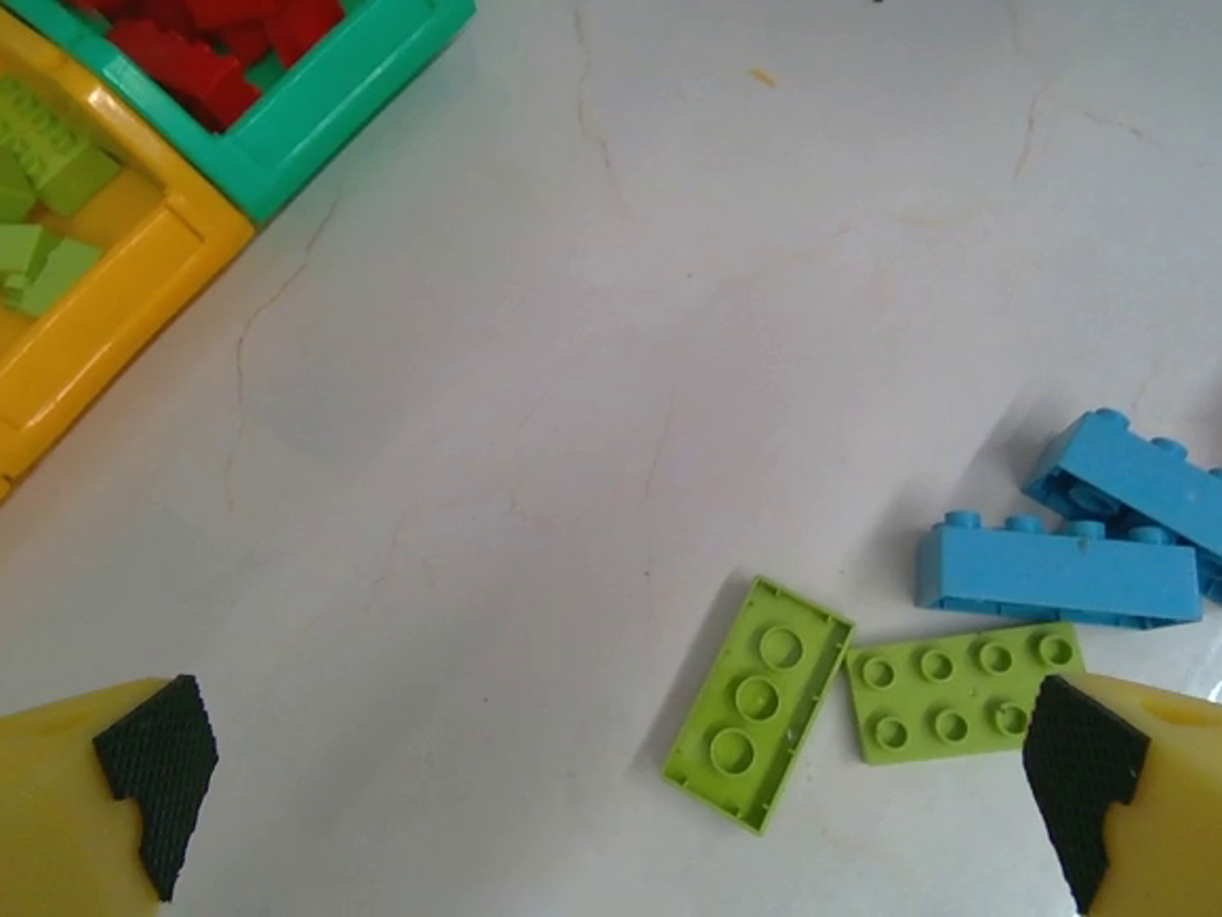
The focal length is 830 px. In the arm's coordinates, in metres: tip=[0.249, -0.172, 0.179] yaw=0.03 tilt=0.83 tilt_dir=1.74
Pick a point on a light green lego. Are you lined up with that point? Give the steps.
Light green lego: pixel (735, 749)
Going straight down, the gripper lands at: (695, 727)
Offset right in the picture ≈ 0.011 m
Offset up in the picture ≈ -0.006 m
Picture right, in the arm's axes = (cos(yaw), sin(yaw)) = (cos(0.03), sin(0.03)) = (1.000, 0.030)
Picture up, in the arm's axes = (-sin(yaw), cos(yaw)) = (-0.030, 1.000)
Move = offset right × picture right + offset up × picture up = 0.011 × (1.000, 0.030) + (-0.006) × (-0.030, 1.000) = (0.011, -0.006) m
Target = tip + move = (0.249, -0.172) + (0.011, -0.006) = (0.260, -0.178) m
Length of the move = √(0.011² + (-0.006)²) = 0.013 m
Lined up (within 0.02 m)? 0.013 < 0.02, so yes
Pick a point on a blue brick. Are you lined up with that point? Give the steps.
Blue brick: pixel (1136, 581)
Going straight down, the gripper lands at: (695, 727)
Offset right in the picture ≈ 0.117 m
Offset up in the picture ≈ 0.034 m
Picture right, in the arm's axes = (cos(yaw), sin(yaw)) = (cos(0.03), sin(0.03)) = (1.000, 0.030)
Picture up, in the arm's axes = (-sin(yaw), cos(yaw)) = (-0.030, 1.000)
Move = offset right × picture right + offset up × picture up = 0.117 × (1.000, 0.030) + 0.034 × (-0.030, 1.000) = (0.116, 0.038) m
Target = tip + move = (0.249, -0.172) + (0.116, 0.038) = (0.365, -0.134) m
Length of the move = √(0.116² + 0.038²) = 0.122 m
Lined up (within 0.02 m)? 0.122 ≥ 0.02, so no
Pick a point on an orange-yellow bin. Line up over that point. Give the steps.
Orange-yellow bin: pixel (11, 379)
Going straight down, the gripper lands at: (695, 727)
Offset right in the picture ≈ -0.219 m
Offset up in the picture ≈ 0.110 m
Picture right, in the arm's axes = (cos(yaw), sin(yaw)) = (cos(0.03), sin(0.03)) = (1.000, 0.030)
Picture up, in the arm's axes = (-sin(yaw), cos(yaw)) = (-0.030, 1.000)
Move = offset right × picture right + offset up × picture up = -0.219 × (1.000, 0.030) + 0.110 × (-0.030, 1.000) = (-0.222, 0.103) m
Target = tip + move = (0.249, -0.172) + (-0.222, 0.103) = (0.027, -0.069) m
Length of the move = √((-0.222)² + 0.103²) = 0.245 m
Lined up before moving (within 0.02 m)? 0.245 ≥ 0.02, so no
